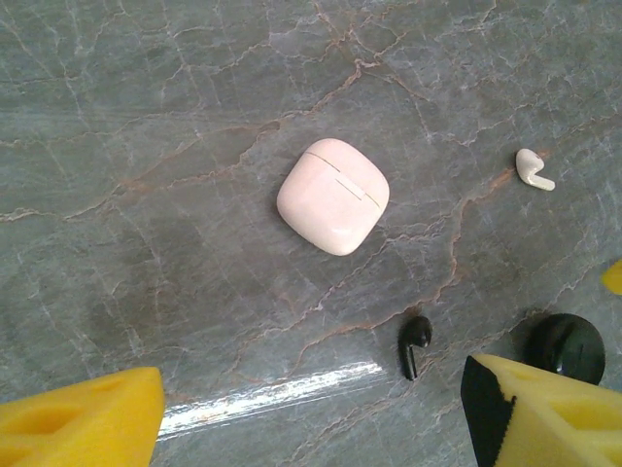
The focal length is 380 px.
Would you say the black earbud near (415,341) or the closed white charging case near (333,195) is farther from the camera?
The black earbud
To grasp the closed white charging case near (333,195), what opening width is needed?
4.4 centimetres
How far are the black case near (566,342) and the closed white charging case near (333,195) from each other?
16.2 centimetres
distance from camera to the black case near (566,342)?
21.2 centimetres
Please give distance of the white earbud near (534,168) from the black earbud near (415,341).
12.3 centimetres
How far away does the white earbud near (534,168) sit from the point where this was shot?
22.0 centimetres
